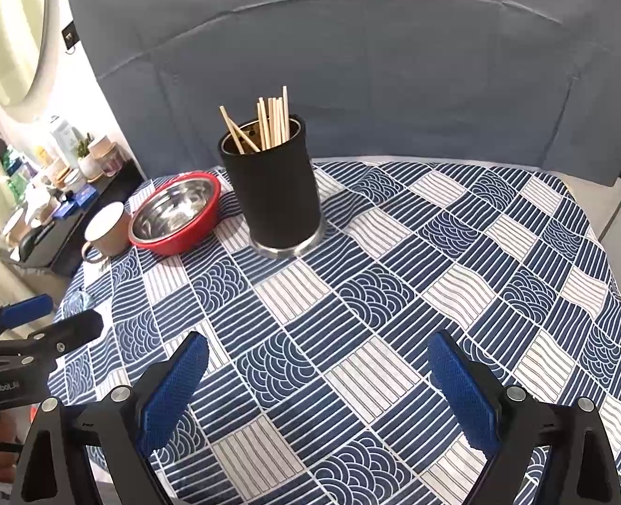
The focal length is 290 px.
Along the depth axis, the surface at (427, 28) lies beyond the surface at (509, 336) by 1.6 in.
The distance from the surface at (260, 418) to the surface at (101, 221) is 18.1 in.
Seen from the camera, the surface at (101, 221) lies further off than the surface at (322, 449) by about 8.4 in.
Relative to the camera, the surface at (175, 362) sits at a depth of 3.5 in.
Of the surface at (423, 83) and the surface at (260, 418), the one sitting further away is the surface at (423, 83).
The straight-line distance between the surface at (427, 28) and the surface at (175, 362) is 19.1 in.
